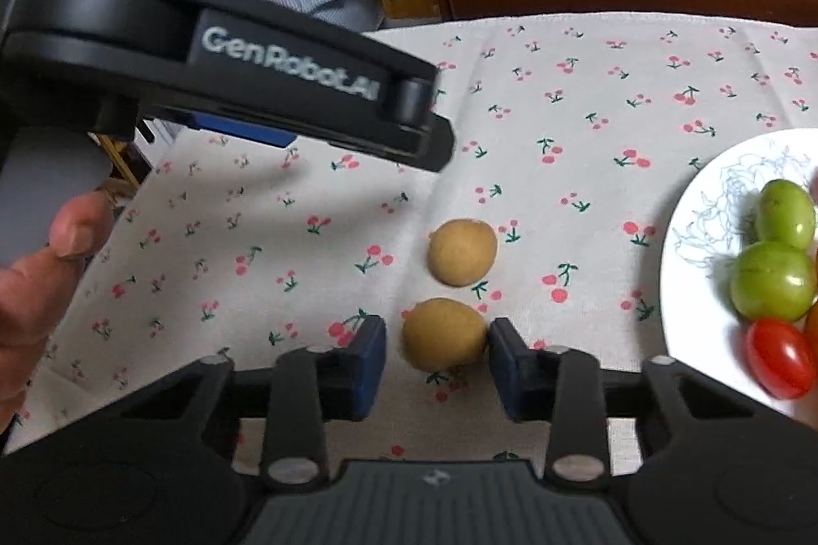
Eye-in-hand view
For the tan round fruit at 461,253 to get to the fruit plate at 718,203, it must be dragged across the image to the right.
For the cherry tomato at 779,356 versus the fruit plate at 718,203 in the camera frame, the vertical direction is down.
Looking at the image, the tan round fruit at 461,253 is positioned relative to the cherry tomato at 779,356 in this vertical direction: up.
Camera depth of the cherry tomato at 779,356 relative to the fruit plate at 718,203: closer.
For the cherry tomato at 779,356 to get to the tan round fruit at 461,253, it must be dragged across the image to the left.
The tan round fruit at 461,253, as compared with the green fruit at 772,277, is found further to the left in the image.
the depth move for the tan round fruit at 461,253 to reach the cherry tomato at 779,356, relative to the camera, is closer
